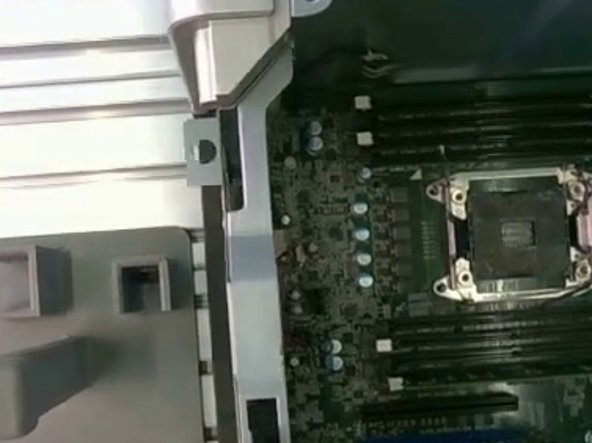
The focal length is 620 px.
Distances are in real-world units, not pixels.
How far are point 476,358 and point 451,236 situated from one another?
2.84 inches

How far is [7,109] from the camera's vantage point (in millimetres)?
372

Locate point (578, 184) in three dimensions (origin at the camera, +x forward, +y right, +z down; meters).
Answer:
(0.369, 0.163, -0.021)

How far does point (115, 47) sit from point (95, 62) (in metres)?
0.01

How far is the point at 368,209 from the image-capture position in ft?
1.19

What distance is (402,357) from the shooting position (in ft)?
1.16

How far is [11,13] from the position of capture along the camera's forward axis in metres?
0.38

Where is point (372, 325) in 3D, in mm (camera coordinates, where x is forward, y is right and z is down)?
(349, 43, 59)

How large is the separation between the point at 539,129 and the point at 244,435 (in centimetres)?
26.6

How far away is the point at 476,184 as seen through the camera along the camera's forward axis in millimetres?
367

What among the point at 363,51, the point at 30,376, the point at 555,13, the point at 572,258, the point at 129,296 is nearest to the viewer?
the point at 30,376

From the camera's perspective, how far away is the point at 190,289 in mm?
363

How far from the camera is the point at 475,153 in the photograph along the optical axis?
37.0 centimetres

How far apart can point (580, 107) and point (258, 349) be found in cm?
27.2

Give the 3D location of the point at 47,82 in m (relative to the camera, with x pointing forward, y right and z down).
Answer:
(0.375, -0.151, -0.084)

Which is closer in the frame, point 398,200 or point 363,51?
point 363,51

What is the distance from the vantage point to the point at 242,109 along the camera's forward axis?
0.23 meters

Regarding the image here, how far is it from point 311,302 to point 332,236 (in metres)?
0.04

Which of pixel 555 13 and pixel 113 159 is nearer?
pixel 555 13

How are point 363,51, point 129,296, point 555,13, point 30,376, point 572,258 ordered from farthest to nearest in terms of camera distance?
point 572,258 → point 129,296 → point 363,51 → point 555,13 → point 30,376

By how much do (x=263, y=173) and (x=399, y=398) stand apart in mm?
189

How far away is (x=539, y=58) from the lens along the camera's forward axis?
35.2 cm

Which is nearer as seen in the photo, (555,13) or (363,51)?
(555,13)
